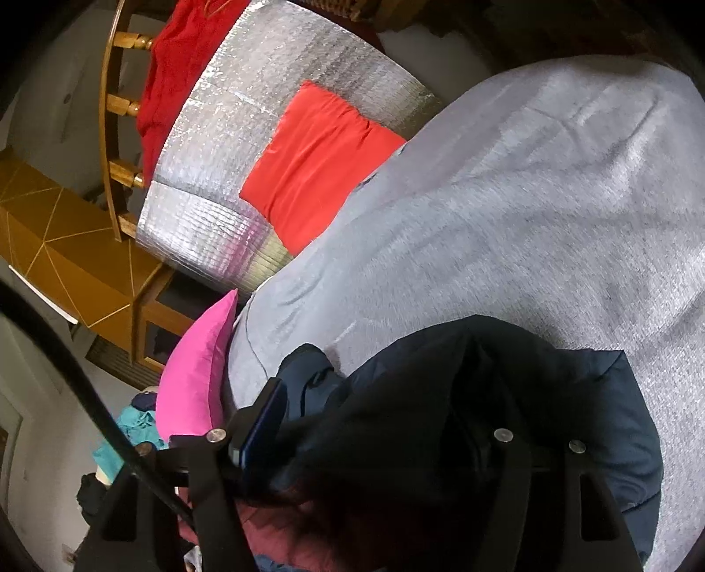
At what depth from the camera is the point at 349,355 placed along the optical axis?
271 mm

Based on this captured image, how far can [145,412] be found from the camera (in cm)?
73.7

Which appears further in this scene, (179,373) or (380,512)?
(179,373)

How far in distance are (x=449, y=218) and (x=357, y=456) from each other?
193 mm

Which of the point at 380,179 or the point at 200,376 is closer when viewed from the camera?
the point at 380,179

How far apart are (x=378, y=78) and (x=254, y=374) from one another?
2.544ft

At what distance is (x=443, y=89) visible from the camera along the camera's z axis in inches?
21.36

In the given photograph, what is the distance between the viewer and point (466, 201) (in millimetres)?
192

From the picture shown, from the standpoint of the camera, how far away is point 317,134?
0.536 metres

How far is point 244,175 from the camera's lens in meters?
0.695

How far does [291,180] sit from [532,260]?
61.2cm

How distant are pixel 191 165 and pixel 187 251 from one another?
0.330 m

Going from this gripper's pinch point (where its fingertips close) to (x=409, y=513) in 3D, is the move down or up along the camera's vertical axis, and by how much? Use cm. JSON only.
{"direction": "down", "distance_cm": 2.6}

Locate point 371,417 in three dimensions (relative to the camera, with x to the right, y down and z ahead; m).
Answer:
(0.005, 0.037, 0.089)

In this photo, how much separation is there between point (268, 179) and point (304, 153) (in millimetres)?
142

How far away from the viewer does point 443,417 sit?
0.277 feet

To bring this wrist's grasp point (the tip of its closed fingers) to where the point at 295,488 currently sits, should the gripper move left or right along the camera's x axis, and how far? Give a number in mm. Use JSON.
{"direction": "left", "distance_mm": 21}

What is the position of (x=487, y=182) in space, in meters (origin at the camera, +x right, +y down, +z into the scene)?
(0.104, -0.101, 0.180)

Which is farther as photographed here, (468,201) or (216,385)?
(216,385)

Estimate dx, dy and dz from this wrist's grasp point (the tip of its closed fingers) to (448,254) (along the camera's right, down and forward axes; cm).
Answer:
(6.9, -7.8, 6.5)

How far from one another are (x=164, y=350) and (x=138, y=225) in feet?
1.702

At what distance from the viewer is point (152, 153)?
0.572 metres

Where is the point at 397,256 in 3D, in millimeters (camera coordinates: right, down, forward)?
(39, -51, 257)

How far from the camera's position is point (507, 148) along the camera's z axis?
6.96 inches

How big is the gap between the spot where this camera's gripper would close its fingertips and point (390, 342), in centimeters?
10.0

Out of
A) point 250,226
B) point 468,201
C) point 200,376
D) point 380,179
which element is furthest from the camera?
point 250,226

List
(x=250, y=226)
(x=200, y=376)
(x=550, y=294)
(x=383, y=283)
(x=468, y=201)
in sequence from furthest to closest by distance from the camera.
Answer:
1. (x=250, y=226)
2. (x=200, y=376)
3. (x=383, y=283)
4. (x=468, y=201)
5. (x=550, y=294)
